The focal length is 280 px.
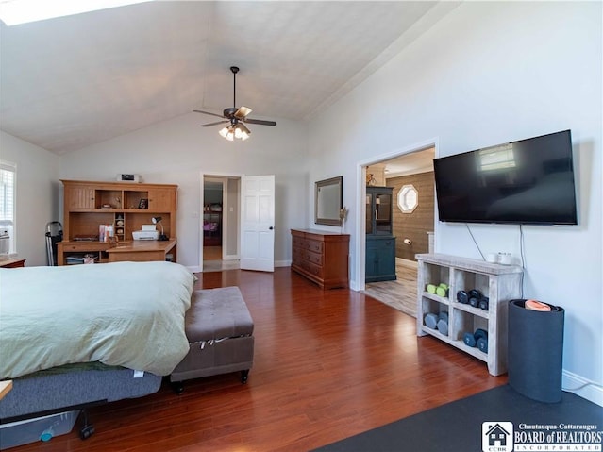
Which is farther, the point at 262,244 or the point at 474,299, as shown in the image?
the point at 262,244

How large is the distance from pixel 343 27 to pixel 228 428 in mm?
4014

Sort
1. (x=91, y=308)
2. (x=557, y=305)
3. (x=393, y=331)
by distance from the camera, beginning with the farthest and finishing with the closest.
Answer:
(x=393, y=331), (x=557, y=305), (x=91, y=308)

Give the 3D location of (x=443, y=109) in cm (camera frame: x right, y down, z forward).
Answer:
(157, -128, 308)

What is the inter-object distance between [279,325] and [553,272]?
2.55 meters

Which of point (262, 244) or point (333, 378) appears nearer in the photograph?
point (333, 378)

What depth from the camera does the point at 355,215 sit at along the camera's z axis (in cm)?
481

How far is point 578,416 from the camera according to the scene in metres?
1.78

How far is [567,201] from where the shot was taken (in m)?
1.96

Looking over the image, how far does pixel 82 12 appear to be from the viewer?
2337mm

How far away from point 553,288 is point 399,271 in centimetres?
444

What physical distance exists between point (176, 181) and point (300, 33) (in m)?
3.92

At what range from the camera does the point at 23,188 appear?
13.3ft

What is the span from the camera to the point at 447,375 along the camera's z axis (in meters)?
2.23

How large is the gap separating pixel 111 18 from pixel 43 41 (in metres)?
0.61

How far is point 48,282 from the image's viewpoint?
6.92ft

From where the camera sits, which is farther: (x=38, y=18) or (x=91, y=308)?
(x=38, y=18)

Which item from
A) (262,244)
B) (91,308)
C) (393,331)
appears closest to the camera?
(91,308)

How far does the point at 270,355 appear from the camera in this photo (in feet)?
8.24

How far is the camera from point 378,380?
7.00 feet

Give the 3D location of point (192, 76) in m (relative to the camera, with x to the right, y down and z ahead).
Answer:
(-1.70, -2.34, 4.37)

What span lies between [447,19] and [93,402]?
14.9 feet

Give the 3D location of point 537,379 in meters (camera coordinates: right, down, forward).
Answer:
(1.61, 1.05, 1.91)
